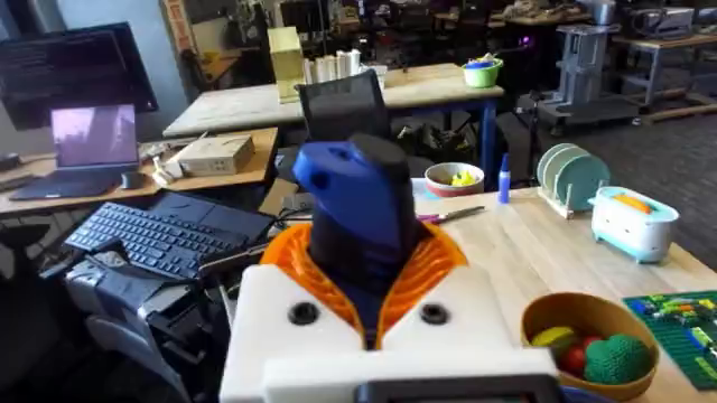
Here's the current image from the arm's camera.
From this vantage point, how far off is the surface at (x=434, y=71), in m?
3.01

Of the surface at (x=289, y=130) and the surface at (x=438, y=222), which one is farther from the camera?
surface at (x=289, y=130)

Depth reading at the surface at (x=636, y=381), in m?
0.41

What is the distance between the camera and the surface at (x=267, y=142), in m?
2.15

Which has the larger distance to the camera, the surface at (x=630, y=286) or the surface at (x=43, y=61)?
surface at (x=43, y=61)

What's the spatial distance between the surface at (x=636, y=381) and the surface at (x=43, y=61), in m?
2.49

